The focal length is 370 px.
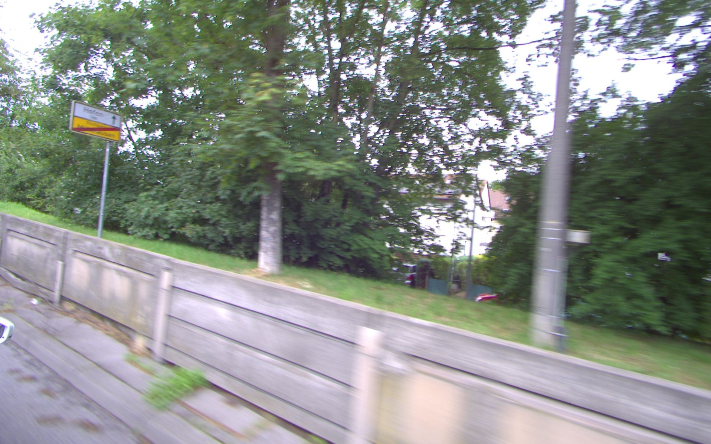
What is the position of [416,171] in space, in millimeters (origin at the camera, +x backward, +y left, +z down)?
(-17365, -2824, -2784)

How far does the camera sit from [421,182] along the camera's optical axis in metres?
14.8

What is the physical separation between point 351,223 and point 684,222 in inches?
287

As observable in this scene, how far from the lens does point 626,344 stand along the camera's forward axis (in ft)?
17.9

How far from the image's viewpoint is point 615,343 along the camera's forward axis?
206 inches

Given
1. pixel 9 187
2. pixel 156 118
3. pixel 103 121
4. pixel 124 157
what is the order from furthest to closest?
pixel 9 187 > pixel 124 157 > pixel 156 118 > pixel 103 121

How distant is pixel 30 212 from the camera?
1437 cm

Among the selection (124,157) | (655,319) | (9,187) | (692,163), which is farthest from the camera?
(9,187)

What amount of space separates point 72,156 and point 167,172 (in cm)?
344

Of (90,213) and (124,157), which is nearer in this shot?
(90,213)

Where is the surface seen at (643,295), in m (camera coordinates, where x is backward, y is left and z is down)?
(-5.64, -4.43, 0.94)

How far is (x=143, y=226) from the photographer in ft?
33.3

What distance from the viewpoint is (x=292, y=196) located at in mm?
8621

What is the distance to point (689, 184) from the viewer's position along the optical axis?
5.87 meters

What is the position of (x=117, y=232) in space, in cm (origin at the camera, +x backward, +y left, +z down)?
(-1193, 780, 1)

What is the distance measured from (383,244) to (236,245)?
390 cm

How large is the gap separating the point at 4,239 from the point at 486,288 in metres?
17.9

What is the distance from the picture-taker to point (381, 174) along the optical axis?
11.6 m

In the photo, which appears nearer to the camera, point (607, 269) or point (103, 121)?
point (607, 269)

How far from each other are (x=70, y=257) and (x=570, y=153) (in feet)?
20.1

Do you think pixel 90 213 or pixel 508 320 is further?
pixel 90 213

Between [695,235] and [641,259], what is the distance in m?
0.79

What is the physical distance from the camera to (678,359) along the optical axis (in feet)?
15.6
